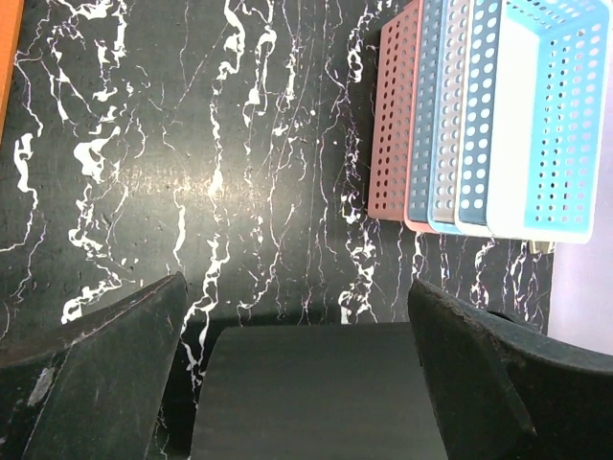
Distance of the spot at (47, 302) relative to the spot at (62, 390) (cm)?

Approximately 33.7 cm

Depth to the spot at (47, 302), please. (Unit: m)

Approximately 0.347 m

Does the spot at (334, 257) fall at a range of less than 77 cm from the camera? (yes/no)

Yes

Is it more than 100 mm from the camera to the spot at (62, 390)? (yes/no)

No

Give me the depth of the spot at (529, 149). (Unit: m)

Approximately 0.516 m

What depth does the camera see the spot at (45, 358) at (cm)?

Approximately 6.6 cm

